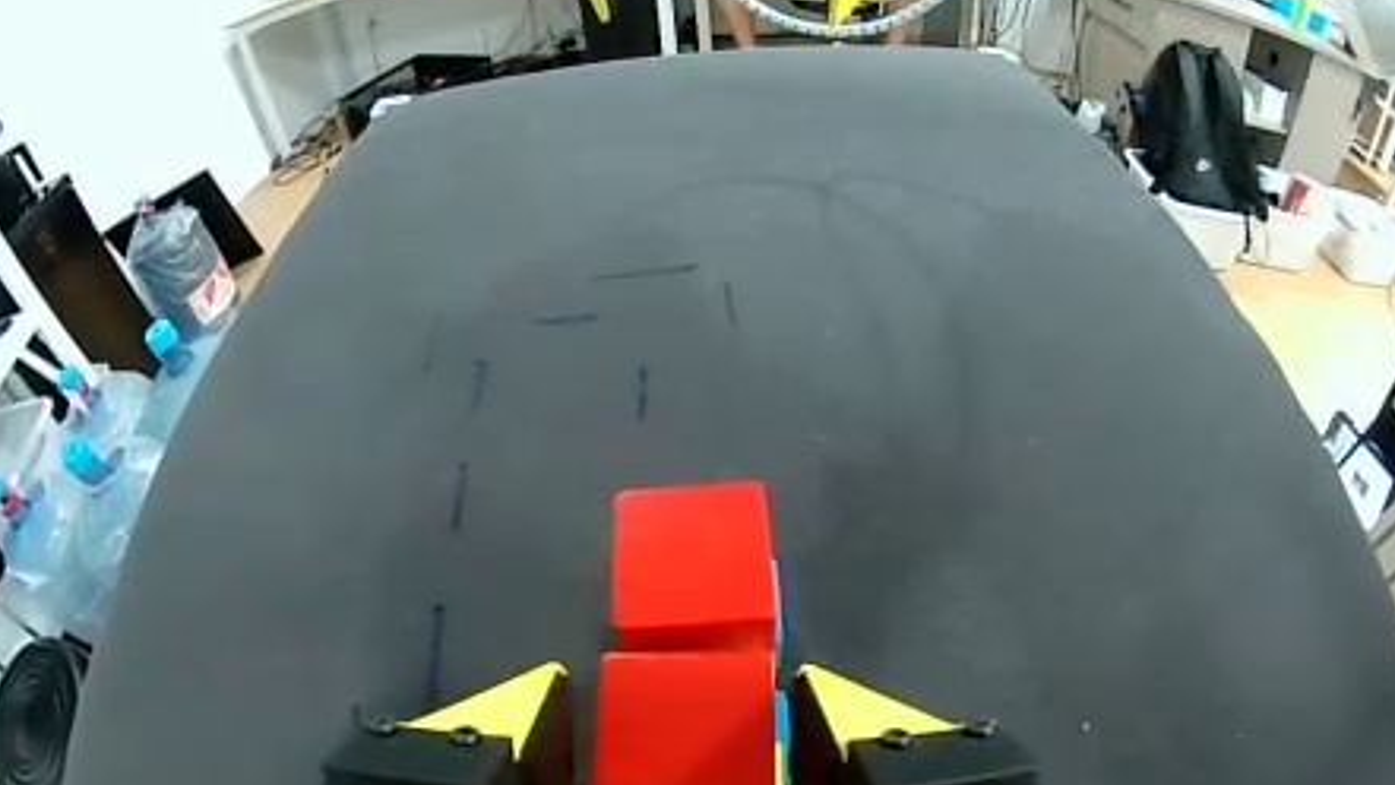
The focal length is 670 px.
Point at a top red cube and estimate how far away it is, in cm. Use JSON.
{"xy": [694, 552], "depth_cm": 12.5}
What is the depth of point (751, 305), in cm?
34.8
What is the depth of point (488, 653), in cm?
23.8
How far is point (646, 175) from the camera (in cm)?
44.6
